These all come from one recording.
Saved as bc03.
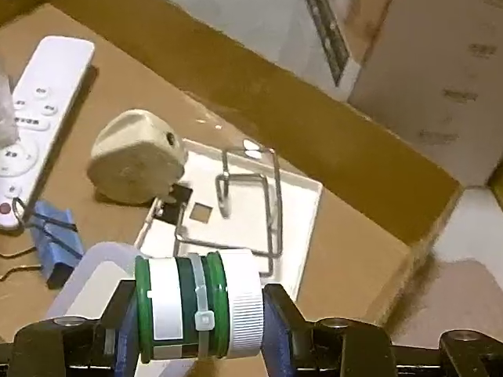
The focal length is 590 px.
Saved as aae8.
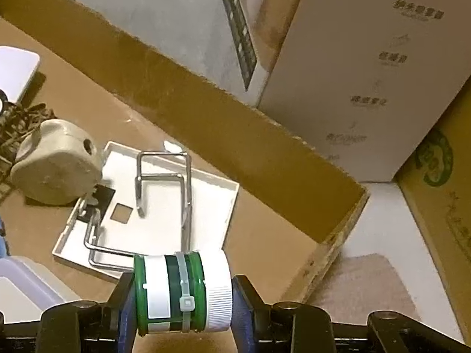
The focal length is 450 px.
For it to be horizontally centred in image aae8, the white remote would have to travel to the right.
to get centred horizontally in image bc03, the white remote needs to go right.
